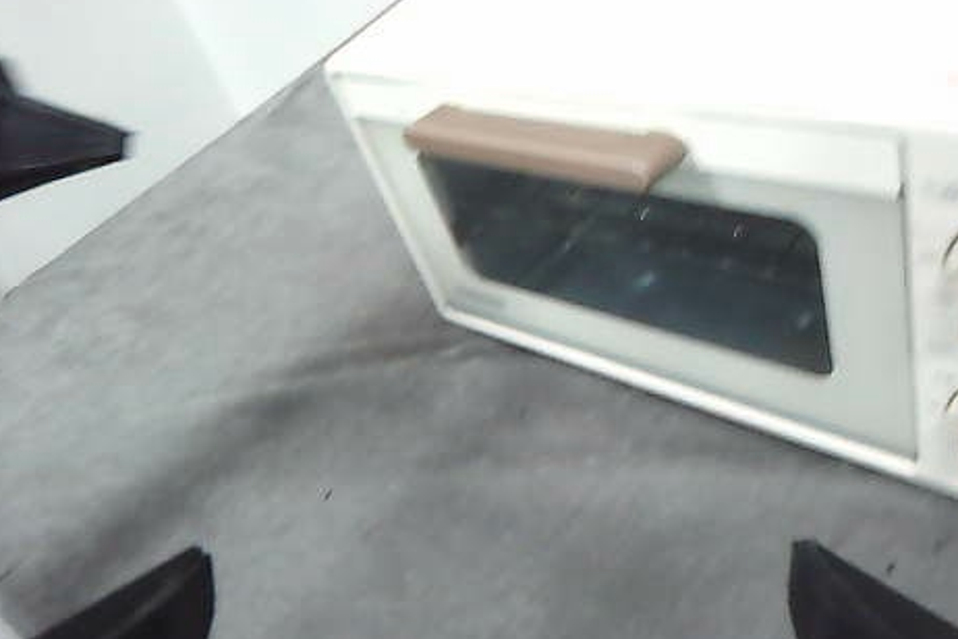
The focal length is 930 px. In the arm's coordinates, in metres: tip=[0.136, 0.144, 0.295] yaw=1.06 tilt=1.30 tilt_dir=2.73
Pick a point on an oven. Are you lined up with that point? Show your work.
Oven: pixel (795, 104)
Going straight down, the gripper lands: below the image
Error right in the image ≈ 0.083 m
Error up in the image ≈ 0.223 m
Image right, in the arm's axes = (cos(yaw), sin(yaw)) = (cos(1.06), sin(1.06)) = (0.489, 0.872)
Image up, in the arm's axes = (-sin(yaw), cos(yaw)) = (-0.872, 0.489)
Move = error right × image right + error up × image up = 0.083 × (0.489, 0.872) + 0.223 × (-0.872, 0.489) = (-0.154, 0.181) m
New position = tip + move = (0.136, 0.144) + (-0.154, 0.181) = (-0.018, 0.325) m
Distance to move = √((-0.154)² + 0.181²) = 0.238 m
Lined up (within 0.02 m)? 0.238 ≥ 0.02, so no
